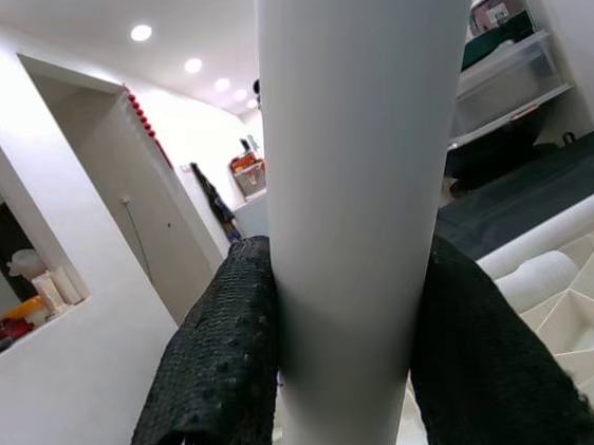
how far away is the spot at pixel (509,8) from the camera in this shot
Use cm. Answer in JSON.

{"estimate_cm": 86.7}

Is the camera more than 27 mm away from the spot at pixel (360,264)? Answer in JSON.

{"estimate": true}

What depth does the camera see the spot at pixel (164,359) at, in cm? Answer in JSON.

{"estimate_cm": 6.2}

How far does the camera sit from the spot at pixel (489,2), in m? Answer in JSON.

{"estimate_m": 0.912}

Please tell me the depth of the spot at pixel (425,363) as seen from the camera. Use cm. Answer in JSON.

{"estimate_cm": 7.3}

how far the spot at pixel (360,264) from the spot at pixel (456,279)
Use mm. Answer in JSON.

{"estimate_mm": 18}

